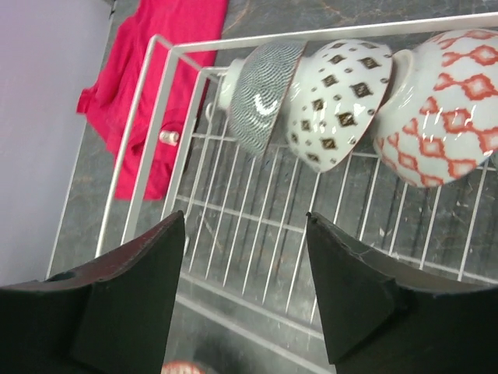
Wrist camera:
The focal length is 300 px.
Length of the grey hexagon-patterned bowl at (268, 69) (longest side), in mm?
92 mm
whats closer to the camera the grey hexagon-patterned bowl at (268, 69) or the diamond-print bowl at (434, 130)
the diamond-print bowl
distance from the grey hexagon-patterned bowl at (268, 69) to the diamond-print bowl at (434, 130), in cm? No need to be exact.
13 cm
